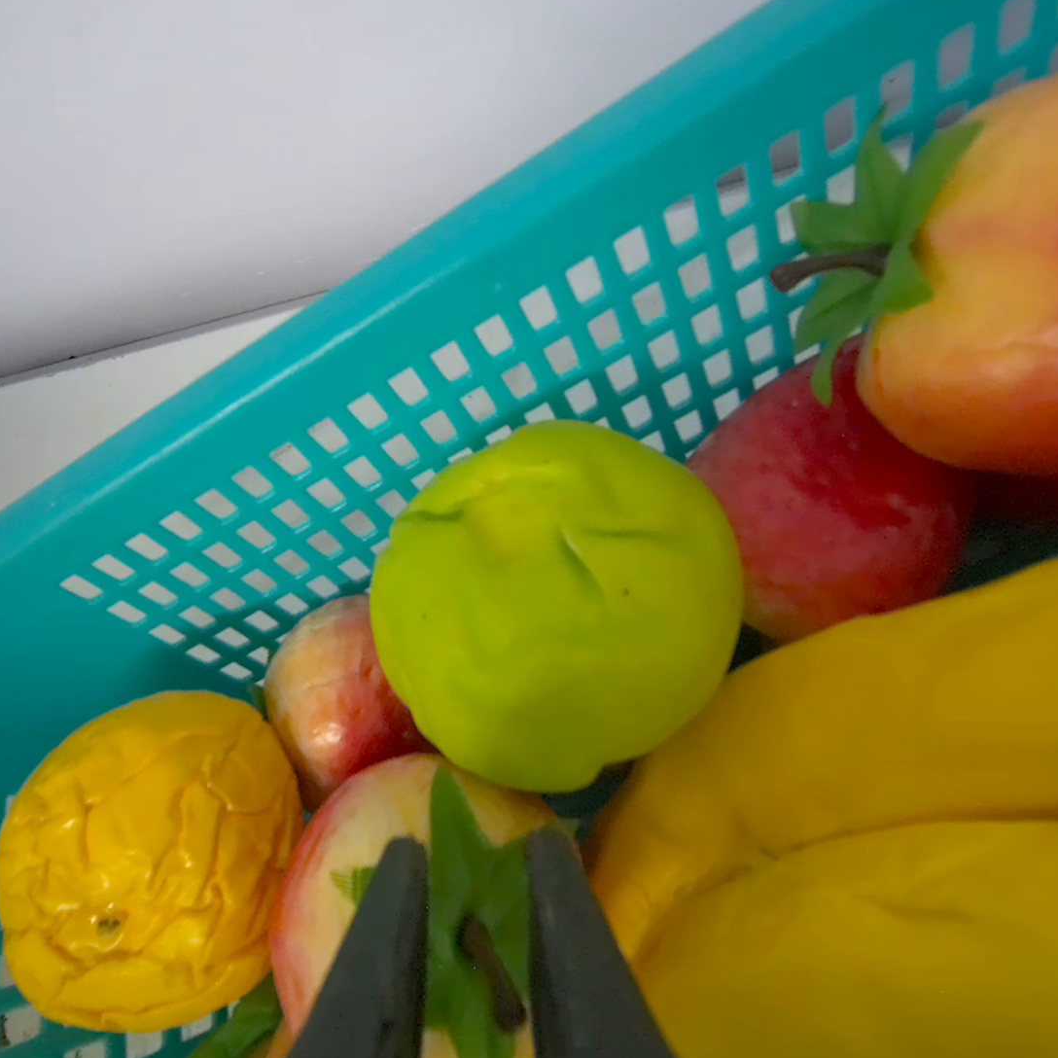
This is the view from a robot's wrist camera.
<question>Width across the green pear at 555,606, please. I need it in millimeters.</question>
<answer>Around 70 millimeters.</answer>
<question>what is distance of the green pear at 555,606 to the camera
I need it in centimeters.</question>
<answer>Around 11.4 centimeters.</answer>
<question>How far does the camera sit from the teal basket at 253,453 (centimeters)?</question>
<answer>Around 14.5 centimeters.</answer>
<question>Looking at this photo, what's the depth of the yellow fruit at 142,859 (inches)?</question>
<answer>Around 5.1 inches.</answer>
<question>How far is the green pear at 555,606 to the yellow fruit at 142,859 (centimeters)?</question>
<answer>Around 9.5 centimeters.</answer>
